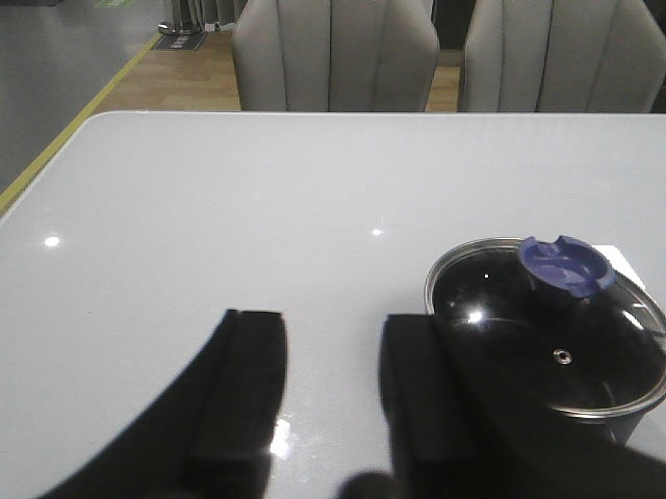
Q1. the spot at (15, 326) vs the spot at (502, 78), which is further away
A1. the spot at (502, 78)

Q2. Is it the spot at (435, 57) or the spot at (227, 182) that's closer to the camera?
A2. the spot at (227, 182)

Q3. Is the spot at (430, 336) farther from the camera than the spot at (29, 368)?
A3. no

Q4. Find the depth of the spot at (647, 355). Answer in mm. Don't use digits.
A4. three hundred forty-two millimetres

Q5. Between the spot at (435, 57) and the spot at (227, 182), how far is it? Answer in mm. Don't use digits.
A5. seven hundred six millimetres

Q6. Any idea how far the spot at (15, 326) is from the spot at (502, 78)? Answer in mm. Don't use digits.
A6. one thousand one hundred fifty-three millimetres

